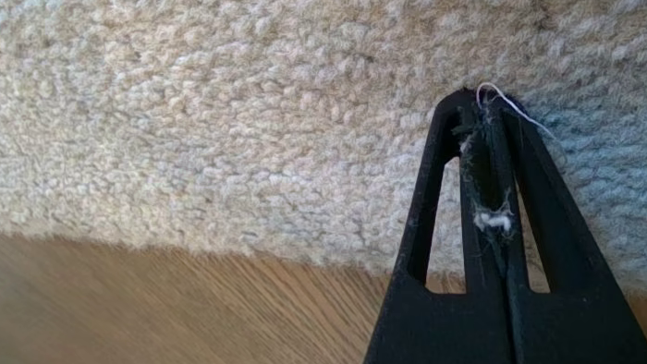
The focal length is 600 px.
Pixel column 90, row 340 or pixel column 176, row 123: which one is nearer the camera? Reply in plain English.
Comparing how far pixel column 90, row 340 and pixel column 176, row 123 are from the camera, the nearer is pixel column 176, row 123.
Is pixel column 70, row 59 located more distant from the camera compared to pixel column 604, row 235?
Yep
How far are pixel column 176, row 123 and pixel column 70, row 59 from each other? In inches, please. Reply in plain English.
A string stretched from pixel column 176, row 123 to pixel column 70, row 59 would measure 1.4 in.
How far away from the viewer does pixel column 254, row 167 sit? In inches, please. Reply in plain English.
Pixel column 254, row 167 lies at roughly 7.5 in from the camera.
